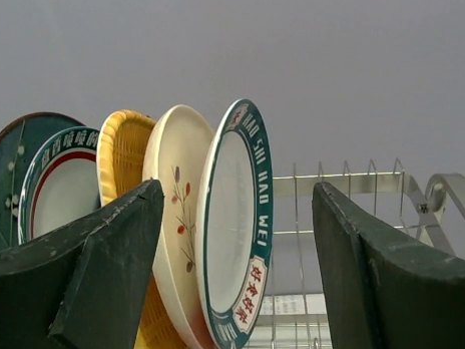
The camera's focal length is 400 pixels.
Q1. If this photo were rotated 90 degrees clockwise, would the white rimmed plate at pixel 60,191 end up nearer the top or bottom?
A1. top

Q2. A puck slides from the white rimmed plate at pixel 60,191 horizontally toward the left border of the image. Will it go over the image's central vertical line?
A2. no

